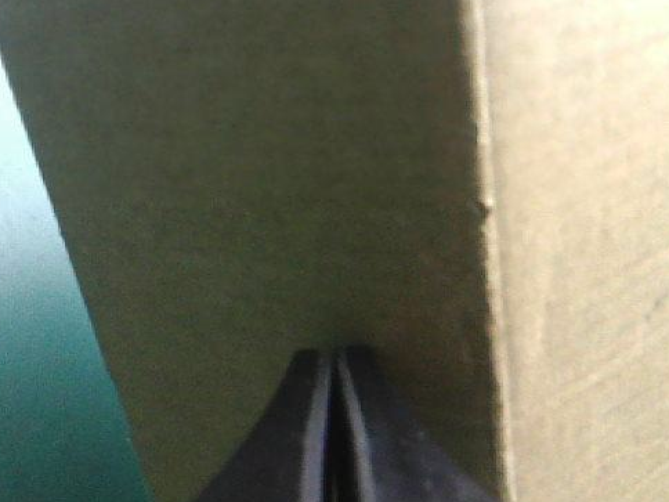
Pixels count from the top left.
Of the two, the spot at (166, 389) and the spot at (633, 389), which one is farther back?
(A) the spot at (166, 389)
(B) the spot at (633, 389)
A
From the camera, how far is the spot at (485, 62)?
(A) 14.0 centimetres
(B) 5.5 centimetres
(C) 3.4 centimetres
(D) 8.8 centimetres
D
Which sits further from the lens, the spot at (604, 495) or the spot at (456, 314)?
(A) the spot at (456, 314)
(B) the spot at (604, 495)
B
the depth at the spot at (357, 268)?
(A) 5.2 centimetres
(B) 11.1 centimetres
B
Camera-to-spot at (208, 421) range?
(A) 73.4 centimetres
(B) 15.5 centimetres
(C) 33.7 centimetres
B
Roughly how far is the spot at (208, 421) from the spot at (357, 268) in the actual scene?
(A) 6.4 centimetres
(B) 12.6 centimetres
A
